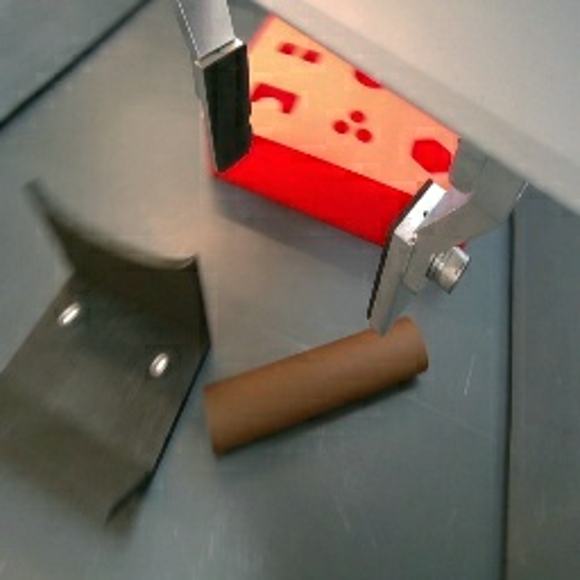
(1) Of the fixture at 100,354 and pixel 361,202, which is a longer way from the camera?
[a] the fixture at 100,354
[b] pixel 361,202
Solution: b
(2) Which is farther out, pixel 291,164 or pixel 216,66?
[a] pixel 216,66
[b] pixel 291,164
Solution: b
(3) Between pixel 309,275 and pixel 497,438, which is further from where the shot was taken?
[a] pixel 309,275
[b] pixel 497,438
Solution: a
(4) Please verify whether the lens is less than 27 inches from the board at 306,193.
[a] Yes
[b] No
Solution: a
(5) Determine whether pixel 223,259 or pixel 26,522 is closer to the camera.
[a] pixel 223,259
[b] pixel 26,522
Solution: b
